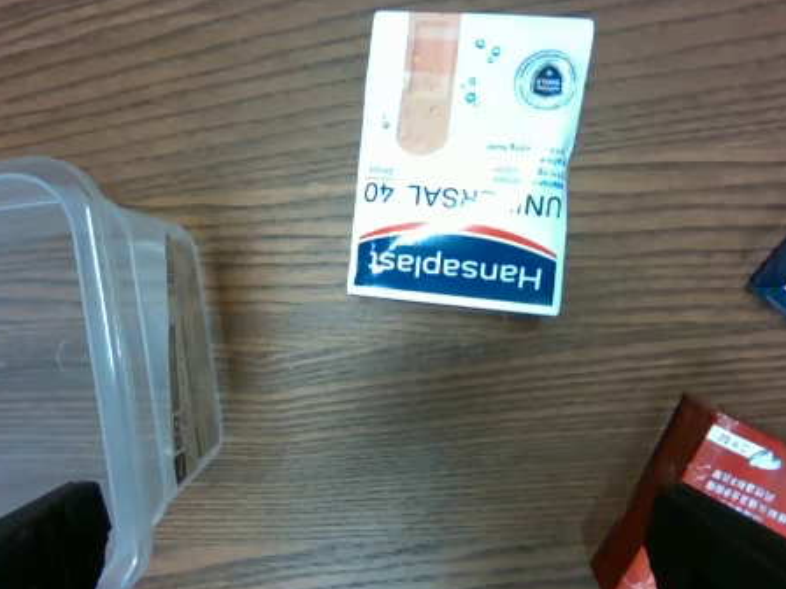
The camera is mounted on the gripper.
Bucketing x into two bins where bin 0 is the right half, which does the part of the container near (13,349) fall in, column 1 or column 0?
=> column 1
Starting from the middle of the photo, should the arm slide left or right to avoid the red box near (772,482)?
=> left
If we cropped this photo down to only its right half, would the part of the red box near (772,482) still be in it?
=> yes
